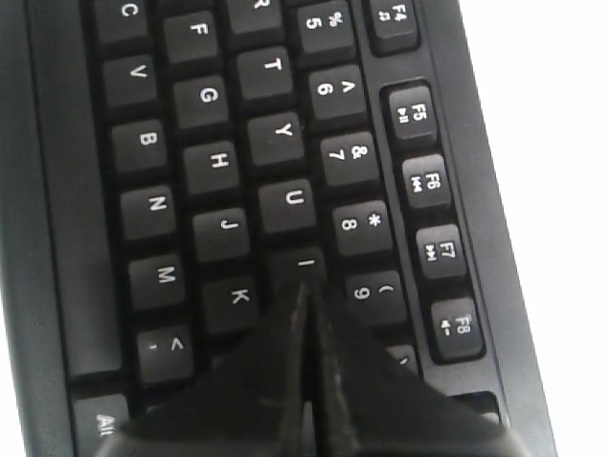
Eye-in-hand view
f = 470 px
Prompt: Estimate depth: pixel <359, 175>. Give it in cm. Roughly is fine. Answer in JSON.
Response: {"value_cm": 13}

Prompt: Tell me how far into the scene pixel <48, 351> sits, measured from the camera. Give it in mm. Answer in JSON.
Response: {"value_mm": 132}

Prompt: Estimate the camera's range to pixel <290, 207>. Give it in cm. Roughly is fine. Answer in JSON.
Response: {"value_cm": 13}

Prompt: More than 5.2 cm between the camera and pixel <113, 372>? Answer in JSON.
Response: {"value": true}

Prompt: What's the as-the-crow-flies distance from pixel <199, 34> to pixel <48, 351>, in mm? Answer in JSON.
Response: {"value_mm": 97}

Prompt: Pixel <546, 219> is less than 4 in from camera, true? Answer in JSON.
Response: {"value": false}

